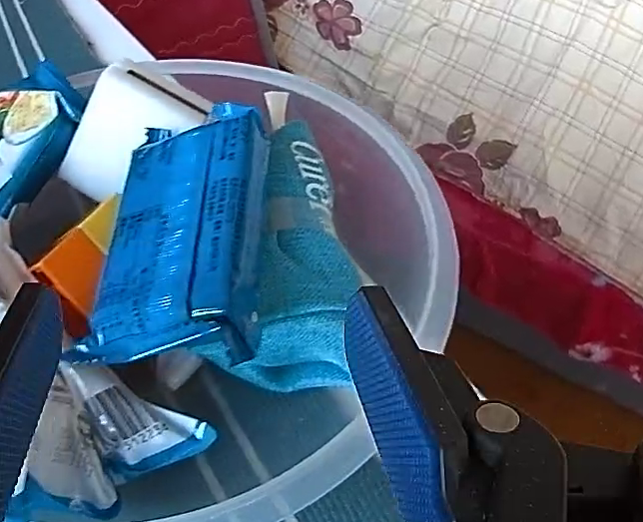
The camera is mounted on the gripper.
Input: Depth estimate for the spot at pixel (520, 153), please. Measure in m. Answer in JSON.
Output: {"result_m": 0.81}
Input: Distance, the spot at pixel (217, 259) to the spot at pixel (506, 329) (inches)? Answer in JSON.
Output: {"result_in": 34}
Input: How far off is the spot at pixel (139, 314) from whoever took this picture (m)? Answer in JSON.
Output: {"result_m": 0.16}
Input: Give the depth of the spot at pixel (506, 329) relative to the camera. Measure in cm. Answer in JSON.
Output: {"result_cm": 94}
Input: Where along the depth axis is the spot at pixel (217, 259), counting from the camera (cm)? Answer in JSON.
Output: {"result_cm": 16}
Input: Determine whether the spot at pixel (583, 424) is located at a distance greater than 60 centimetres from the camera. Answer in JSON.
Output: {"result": true}
